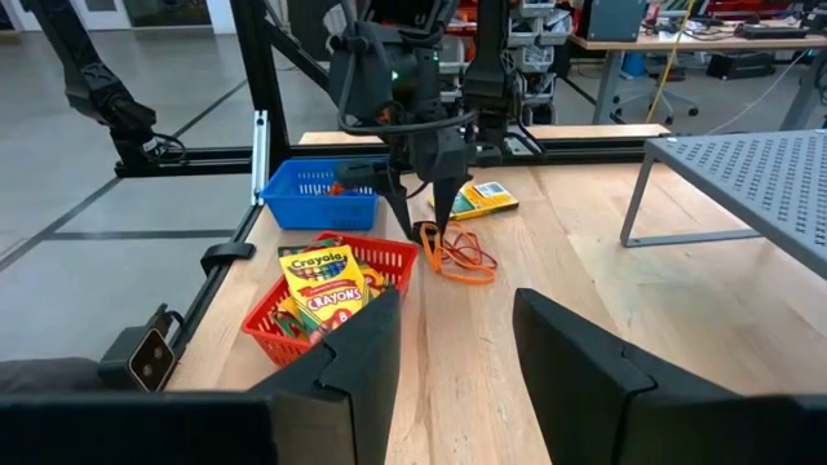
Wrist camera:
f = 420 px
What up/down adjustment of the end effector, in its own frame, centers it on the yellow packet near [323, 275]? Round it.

Down by 12cm.

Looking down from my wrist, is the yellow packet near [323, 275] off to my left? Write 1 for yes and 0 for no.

1

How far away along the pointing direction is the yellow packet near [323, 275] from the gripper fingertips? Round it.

26cm.

